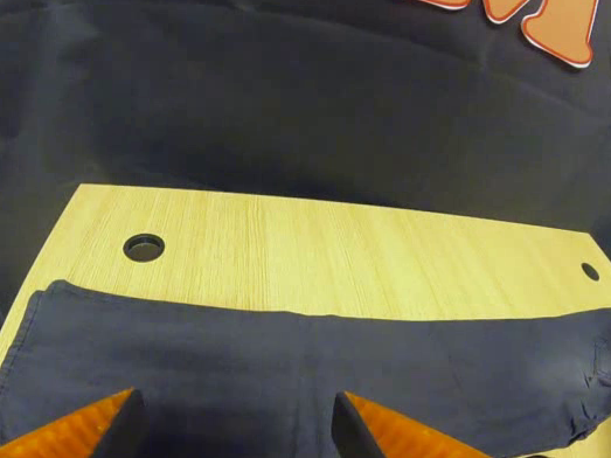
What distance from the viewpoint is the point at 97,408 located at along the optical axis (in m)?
0.101

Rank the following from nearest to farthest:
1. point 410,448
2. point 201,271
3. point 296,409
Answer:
1. point 410,448
2. point 296,409
3. point 201,271

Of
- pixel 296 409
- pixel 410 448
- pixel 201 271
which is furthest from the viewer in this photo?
pixel 201 271

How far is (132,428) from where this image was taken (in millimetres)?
105

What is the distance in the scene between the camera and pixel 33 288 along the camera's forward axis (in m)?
0.161

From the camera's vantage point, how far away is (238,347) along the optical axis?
6.58 inches

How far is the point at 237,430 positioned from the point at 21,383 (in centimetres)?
9.9

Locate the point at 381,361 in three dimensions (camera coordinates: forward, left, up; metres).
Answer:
(0.179, -0.041, -0.076)

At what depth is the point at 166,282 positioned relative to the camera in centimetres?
19.1

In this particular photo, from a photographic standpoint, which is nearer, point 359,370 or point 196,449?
point 196,449

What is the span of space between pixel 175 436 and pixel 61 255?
0.457 feet

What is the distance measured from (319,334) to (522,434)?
0.138 metres

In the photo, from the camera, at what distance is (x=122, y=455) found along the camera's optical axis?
0.294ft

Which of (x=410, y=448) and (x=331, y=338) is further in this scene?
(x=331, y=338)

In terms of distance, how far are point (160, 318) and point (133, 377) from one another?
0.039m

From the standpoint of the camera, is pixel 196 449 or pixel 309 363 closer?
pixel 196 449

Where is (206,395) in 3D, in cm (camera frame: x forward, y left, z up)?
(14.3, 4.1, -8.2)

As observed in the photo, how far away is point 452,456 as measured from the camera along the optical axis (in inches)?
3.32

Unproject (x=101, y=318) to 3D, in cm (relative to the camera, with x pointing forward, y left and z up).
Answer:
(15.7, 9.8, -5.0)

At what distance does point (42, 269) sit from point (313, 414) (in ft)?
0.565

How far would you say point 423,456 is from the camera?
0.086m

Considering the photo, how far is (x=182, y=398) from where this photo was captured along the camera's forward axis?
0.138m

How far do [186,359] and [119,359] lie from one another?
0.031 m
